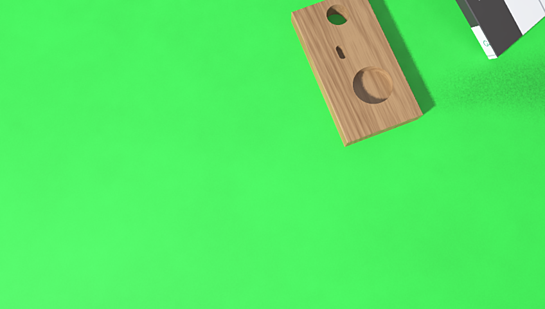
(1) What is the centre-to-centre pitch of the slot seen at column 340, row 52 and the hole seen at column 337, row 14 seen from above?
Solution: Approx. 0.024m
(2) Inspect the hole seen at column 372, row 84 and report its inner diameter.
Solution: Approx. 0.022m
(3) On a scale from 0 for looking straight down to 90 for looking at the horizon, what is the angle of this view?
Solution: Approx. 12°
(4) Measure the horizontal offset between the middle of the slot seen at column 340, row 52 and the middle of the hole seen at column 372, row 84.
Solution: Approx. 0.026m
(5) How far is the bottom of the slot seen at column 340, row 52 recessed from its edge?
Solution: Approx. 0.006m
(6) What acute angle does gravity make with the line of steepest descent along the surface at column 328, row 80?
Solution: Approx. 90°
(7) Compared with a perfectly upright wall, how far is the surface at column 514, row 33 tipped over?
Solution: Approx. 66°
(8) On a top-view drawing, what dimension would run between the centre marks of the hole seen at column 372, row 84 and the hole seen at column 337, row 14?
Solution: Approx. 0.047m
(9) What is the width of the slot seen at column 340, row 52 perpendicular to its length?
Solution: Approx. 0.004m
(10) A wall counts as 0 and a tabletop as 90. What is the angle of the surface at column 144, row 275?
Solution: Approx. 90°
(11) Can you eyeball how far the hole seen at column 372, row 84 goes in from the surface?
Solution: Approx. 0.006m
